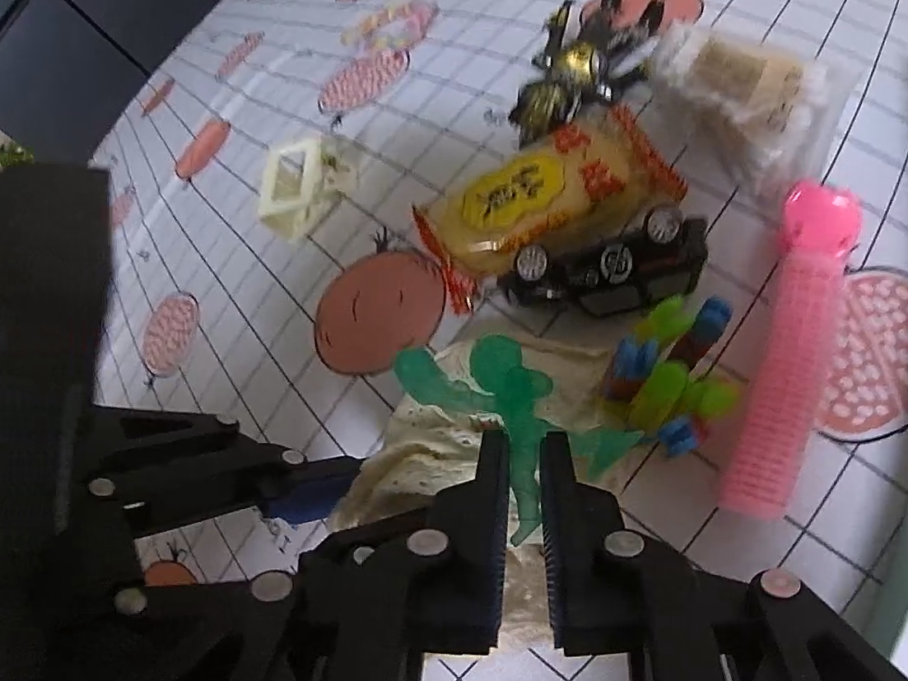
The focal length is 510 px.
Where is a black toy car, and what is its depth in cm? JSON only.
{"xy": [647, 264], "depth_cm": 15.2}
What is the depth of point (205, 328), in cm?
26.1
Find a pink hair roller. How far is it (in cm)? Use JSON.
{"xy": [821, 220], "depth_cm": 13.7}
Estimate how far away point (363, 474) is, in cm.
15.3
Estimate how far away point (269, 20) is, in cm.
43.8
